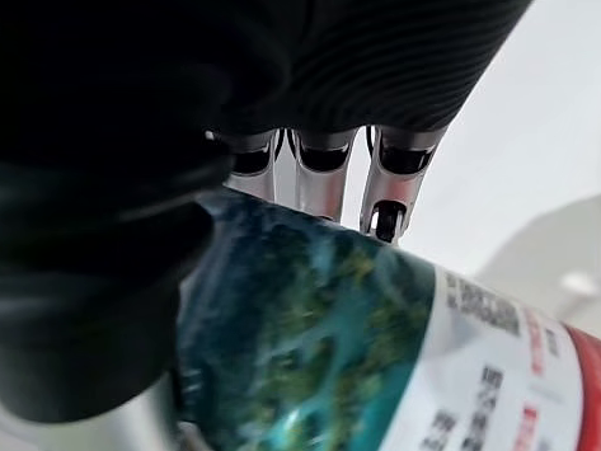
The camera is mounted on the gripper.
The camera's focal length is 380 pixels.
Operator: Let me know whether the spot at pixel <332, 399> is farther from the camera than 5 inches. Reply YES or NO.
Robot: NO
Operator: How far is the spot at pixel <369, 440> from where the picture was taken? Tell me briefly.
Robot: It's roughly 2.6 inches from the lens.
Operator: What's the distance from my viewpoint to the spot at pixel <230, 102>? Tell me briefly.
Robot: Approximately 2.2 inches.
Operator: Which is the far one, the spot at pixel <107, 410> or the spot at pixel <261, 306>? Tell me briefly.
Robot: The spot at pixel <261, 306> lies farther out.
